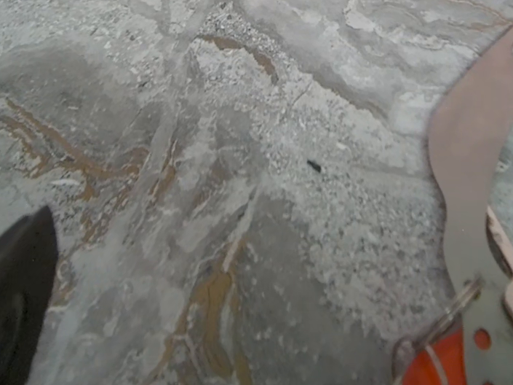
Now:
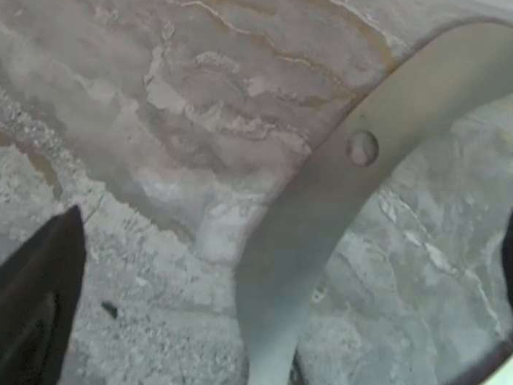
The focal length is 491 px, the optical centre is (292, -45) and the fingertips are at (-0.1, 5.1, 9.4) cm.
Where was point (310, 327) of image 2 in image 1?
[498, 192]
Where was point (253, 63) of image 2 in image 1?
[427, 2]
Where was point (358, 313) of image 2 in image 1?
out of view
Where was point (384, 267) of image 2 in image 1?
out of view
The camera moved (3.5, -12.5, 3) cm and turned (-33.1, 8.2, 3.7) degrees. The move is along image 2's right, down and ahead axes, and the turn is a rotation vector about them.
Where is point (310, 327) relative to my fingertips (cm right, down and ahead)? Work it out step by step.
In image 1: (498, 192)
Lens distortion: small
With the camera's turn undone = (498, 192) rotated by (33.1, -8.2, -3.7) degrees = (409, -122)
Disparity in y = -122 - 327 = -449 px
Pixels from centre = -122 - (-45) = -77 px
Depth = (focal length × move down - pixels from centre × move ahead) / disparity = (491 × (-12.5) - (-77) × 3) / (-449) = (-6137.5 - (-231)) / (-449) = -5906.5 / (-449) = 13.2 cm
Right of the camera ≈ 0.5 cm
Down from the camera ≈ 9.4 cm
Offset = (right, down, depth) - fingertips = (0.5, 9.4, 13.2) - (-0.1, 5.1, 9.4) = (0.6, 4.3, 3.8) cm
Would closing now pinch that exact spot? no
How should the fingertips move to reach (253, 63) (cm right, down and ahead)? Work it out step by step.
In image 1: (427, 2)
Lens distortion: small
With the camera's turn undone = (427, 2) rotated by (33.1, -8.2, -3.7) degrees = (357, -307)
Disparity in y = -307 - 63 = -370 px
Pixels from centre = -307 - (-45) = -262 px
Depth = (focal length × move down - pixels from centre × move ahead) / disparity = (491 × (-12.5) - (-262) × 3) / (-370) = (-6137.5 - (-786)) / (-370) = -5351.5 / (-370) = 14.5 cm
Right of the camera ≈ -1.1 cm
Down from the camera ≈ 3.0 cm
Offset = (right, down, depth) - fingertips = (-1.1, 3.0, 14.5) - (-0.1, 5.1, 9.4) = (-1.0, -2.1, 5.1) cm
Would closing now pinch that exact spot? no
